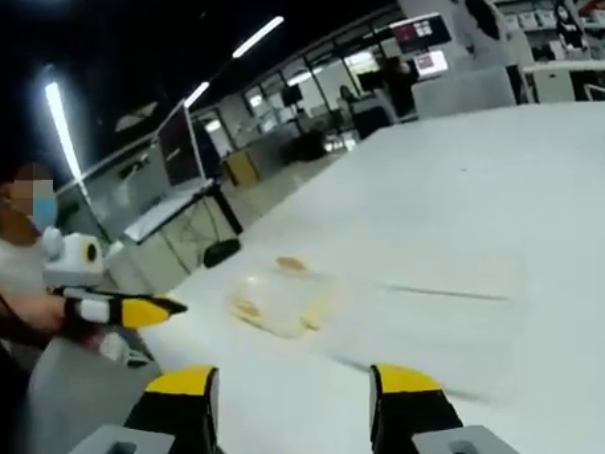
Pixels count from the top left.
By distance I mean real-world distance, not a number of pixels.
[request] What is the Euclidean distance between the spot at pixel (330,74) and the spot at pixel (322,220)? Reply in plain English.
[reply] My estimate is 215.6 inches.
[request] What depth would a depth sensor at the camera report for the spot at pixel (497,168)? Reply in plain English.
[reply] 17.4 inches from the camera.
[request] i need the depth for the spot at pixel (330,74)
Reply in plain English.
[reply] 199.9 inches, roughly.
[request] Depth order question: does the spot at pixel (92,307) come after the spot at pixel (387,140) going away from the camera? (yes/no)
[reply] no
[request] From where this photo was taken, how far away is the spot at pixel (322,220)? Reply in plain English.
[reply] The depth is 22.7 inches.
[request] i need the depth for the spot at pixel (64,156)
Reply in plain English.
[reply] It's about 142.0 inches away.
